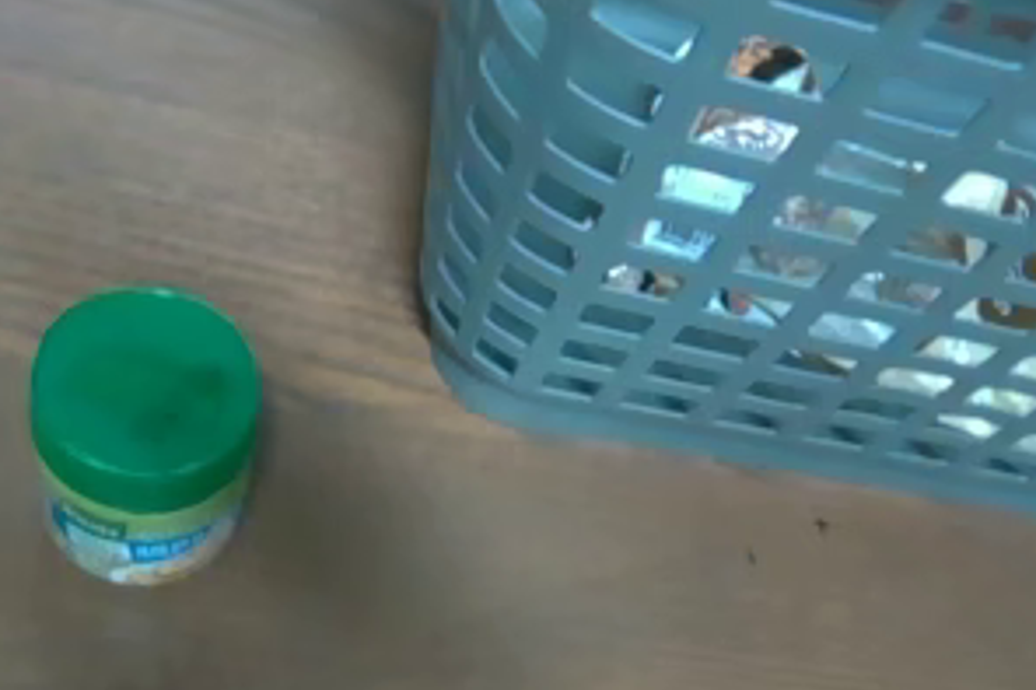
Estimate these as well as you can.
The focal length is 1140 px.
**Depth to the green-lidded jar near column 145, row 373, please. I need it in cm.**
33.1cm

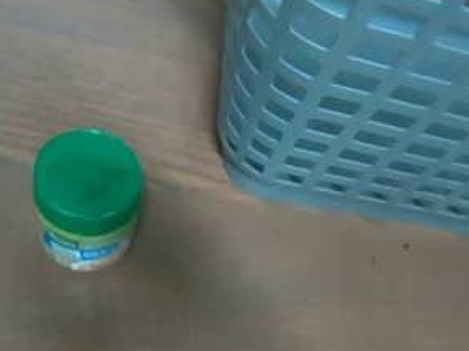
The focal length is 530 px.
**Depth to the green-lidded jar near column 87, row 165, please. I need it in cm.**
32.7cm

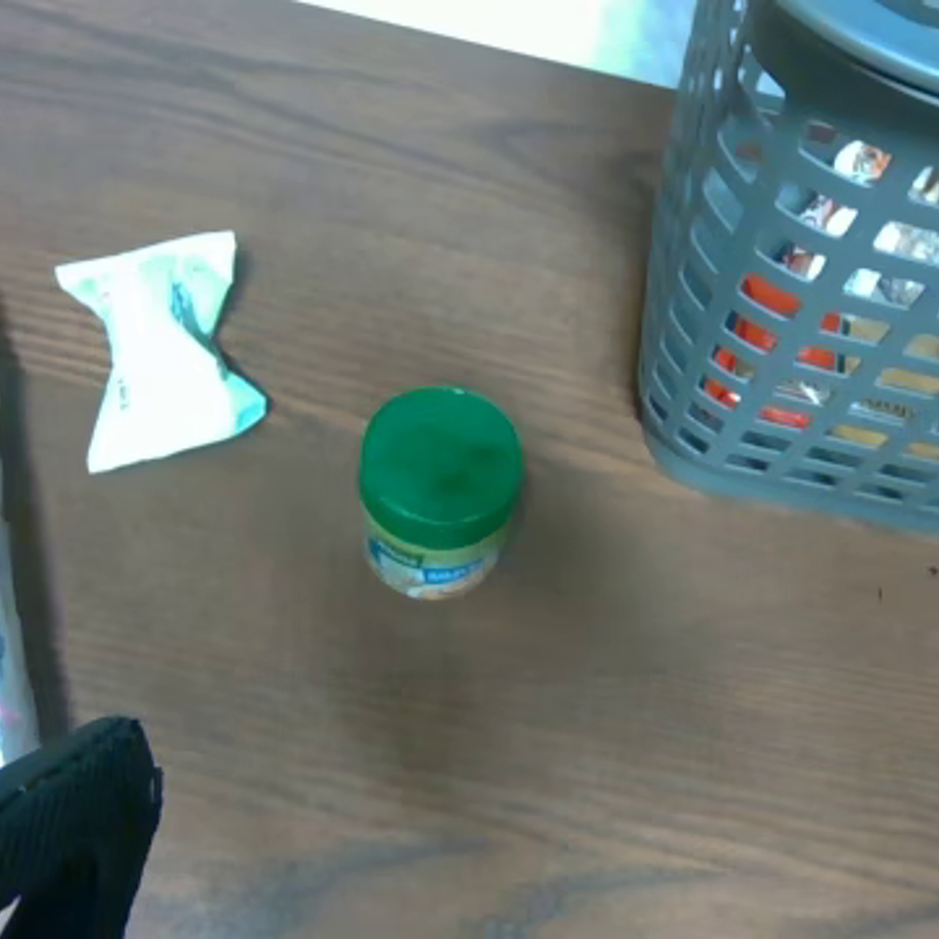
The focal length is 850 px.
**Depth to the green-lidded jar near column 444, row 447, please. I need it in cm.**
34.4cm

